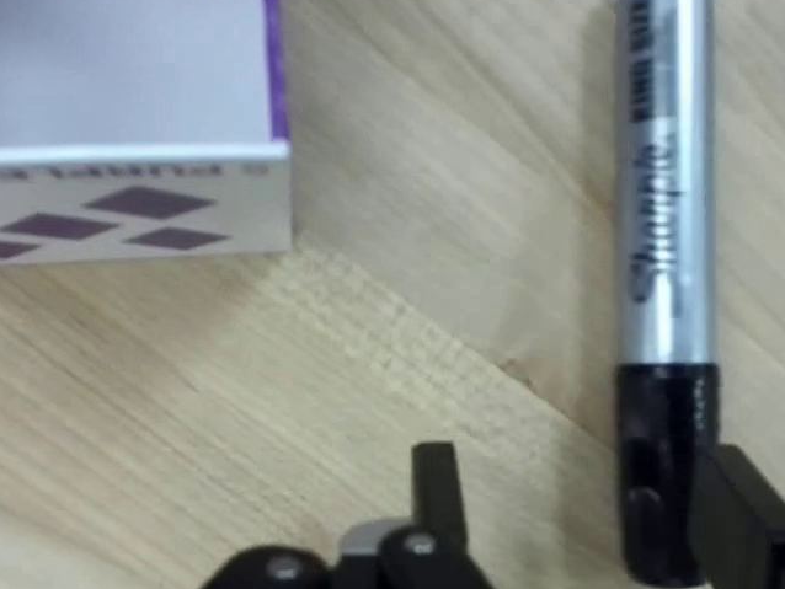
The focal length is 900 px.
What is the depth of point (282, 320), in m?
0.201
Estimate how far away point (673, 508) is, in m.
0.198
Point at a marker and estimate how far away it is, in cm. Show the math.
Pixel: (687, 341)
Edges: (620, 276), (714, 276)
Size in the image = 714 - 620 = 94 px
Real size ~ 2.0 cm
Depth = focal length * real size / size in the image = 900 * 2.0 / 94 = 19.1 cm
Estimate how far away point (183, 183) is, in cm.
13.2
